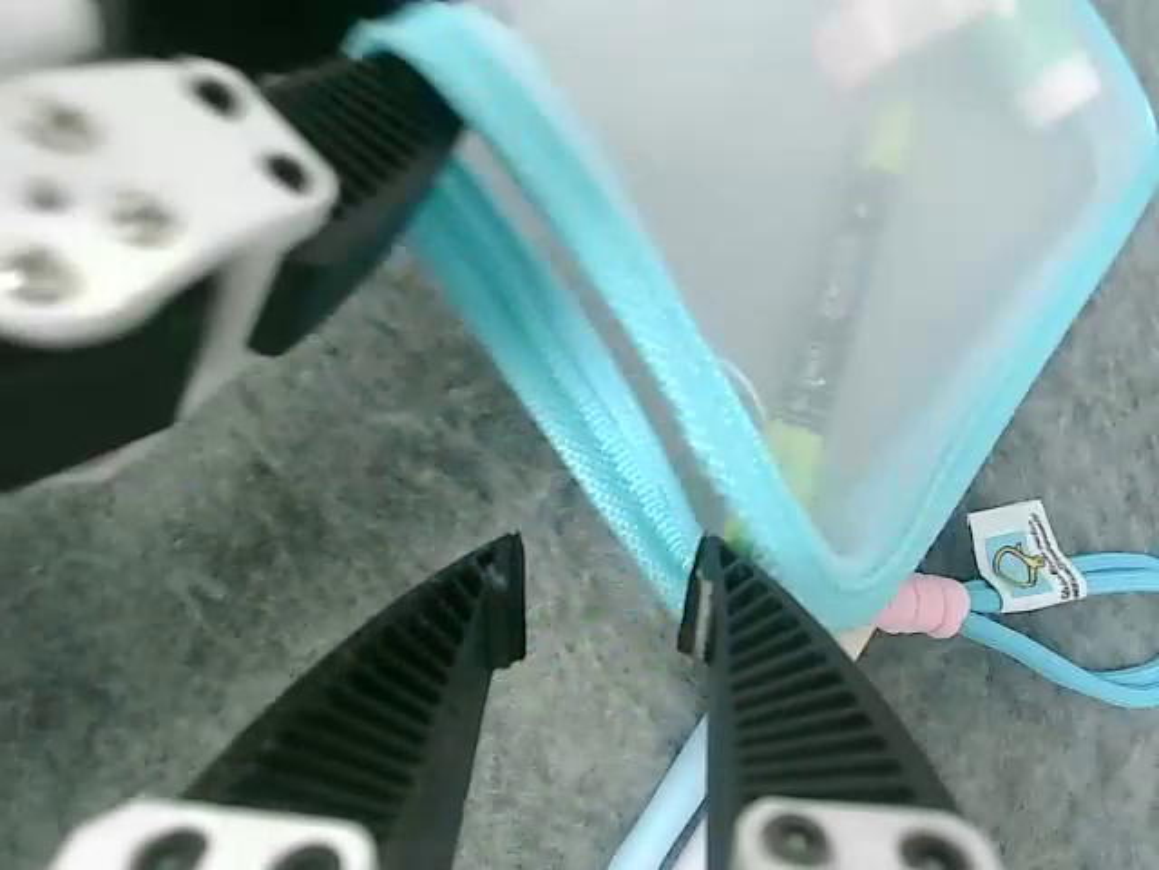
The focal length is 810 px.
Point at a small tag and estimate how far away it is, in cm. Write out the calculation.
Pixel: (1020, 557)
Endpoints: (1015, 505), (1039, 607)
Apparent size = sqrt((1039 - 1015)^2 + (607 - 505)^2) = 105 px
Real size ≈ 2.9 cm
Depth = focal length * real size / apparent size = 810 * 2.9 / 105 = 22.4 cm
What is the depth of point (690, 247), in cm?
22.5
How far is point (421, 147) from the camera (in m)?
0.111
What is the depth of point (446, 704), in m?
0.096
